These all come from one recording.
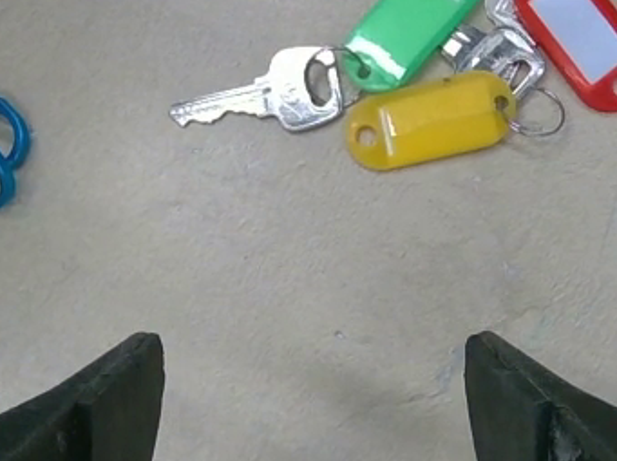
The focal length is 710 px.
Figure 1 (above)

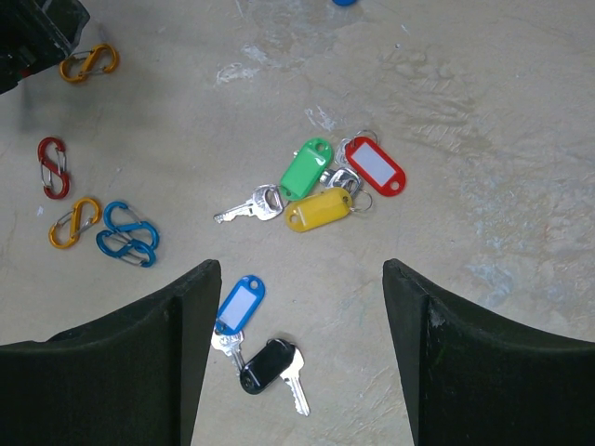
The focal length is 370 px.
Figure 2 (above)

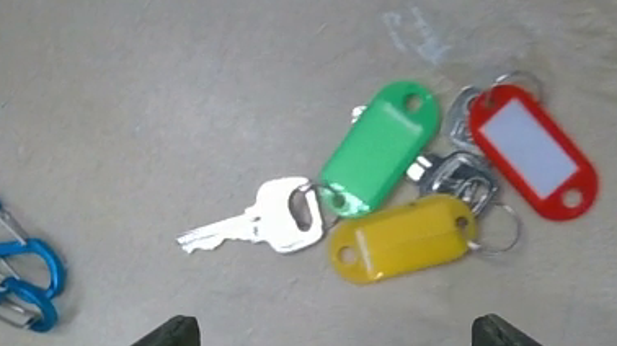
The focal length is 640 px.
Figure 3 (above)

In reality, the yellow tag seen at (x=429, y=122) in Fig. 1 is two centimetres wide.
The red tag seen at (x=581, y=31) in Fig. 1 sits twenty centimetres from the camera.
